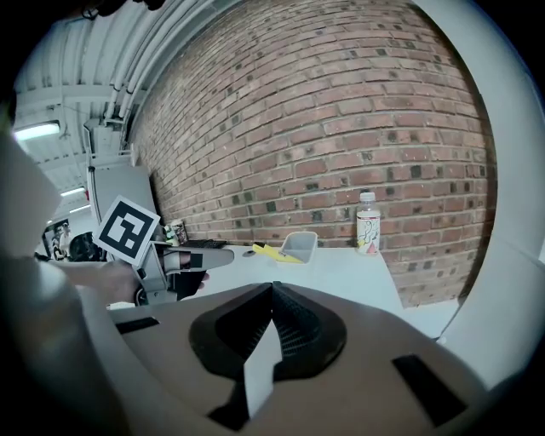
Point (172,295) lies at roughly 0.134 m from the camera.
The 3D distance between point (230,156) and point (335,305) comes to 0.612 m.
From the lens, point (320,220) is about 0.444 m away.
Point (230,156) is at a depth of 0.527 m.
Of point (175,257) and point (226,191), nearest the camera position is point (175,257).
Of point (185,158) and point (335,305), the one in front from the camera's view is point (335,305).
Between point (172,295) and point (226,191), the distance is 0.519 m.
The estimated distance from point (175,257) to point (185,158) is 0.791 m.
